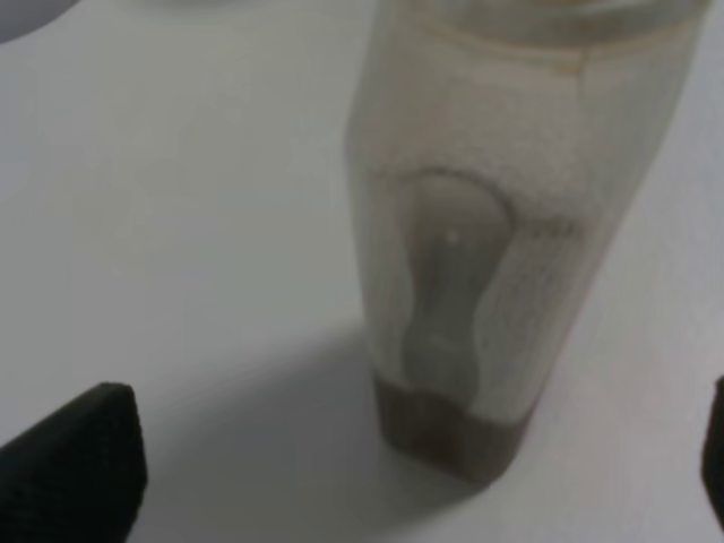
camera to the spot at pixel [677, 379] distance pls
I'd say 13.5 cm.
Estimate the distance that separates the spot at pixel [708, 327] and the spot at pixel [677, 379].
Approximately 1.6 cm.
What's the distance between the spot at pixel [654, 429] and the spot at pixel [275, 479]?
It comes to 7.1 cm.
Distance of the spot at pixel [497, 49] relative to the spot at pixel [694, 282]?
Somewhere around 7.9 cm.
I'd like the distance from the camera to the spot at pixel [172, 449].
Close to 13.3 cm.
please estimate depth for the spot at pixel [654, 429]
Looks like 12.8 cm.
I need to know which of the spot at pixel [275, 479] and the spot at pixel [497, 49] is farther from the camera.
The spot at pixel [497, 49], by depth.
